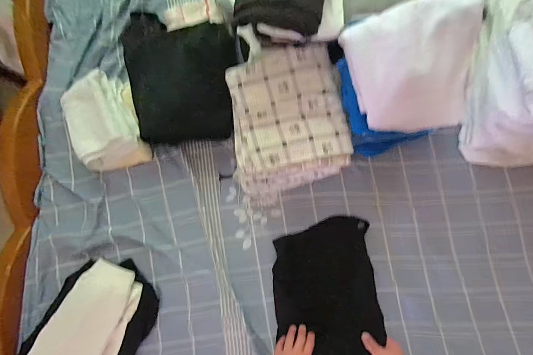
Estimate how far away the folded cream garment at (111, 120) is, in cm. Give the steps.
Edge pixels: (91, 70), (125, 168)
Actual size ~ 28.4 cm
Size in pixels = sqrt((125 - 91)**2 + (168 - 70)**2) = 104 px
Focal length ~ 270 px
Distance = focal length * actual size / size in pixels = 270 * 28.4 / 104 = 73.7 cm
